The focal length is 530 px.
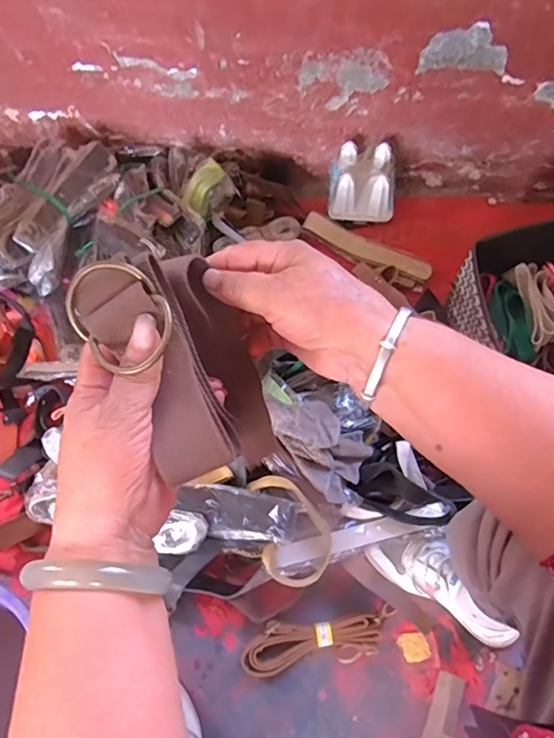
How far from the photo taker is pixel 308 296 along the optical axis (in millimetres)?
290

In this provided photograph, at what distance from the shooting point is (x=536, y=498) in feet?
0.933

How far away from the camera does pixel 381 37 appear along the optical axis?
851 millimetres

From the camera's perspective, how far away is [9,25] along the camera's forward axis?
2.963 feet

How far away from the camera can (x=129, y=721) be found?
0.234 metres

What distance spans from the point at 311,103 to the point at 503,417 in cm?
85.0

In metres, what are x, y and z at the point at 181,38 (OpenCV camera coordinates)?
(-0.154, -0.533, 0.884)

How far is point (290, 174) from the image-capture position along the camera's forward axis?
1138 mm

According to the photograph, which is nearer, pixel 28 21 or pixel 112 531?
pixel 112 531

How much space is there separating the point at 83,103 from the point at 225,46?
31.1 centimetres

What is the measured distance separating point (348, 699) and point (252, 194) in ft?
2.874

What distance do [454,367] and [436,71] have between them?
31.37 inches

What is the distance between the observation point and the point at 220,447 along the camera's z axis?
0.898 ft

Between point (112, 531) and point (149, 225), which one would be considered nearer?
point (112, 531)

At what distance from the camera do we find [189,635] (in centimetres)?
73.8

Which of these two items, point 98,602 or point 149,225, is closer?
point 98,602

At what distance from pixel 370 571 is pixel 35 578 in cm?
54.3

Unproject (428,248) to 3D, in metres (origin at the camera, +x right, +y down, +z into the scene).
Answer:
(0.301, -0.238, 1.052)

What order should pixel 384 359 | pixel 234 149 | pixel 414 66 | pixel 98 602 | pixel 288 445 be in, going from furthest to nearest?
pixel 234 149 → pixel 414 66 → pixel 288 445 → pixel 384 359 → pixel 98 602

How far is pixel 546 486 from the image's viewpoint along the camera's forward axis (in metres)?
0.280

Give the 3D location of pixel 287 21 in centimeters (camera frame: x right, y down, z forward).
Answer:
(1.6, -53.3, 84.0)

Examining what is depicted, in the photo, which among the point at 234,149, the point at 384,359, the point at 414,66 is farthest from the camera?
the point at 234,149

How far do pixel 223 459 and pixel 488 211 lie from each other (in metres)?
1.013
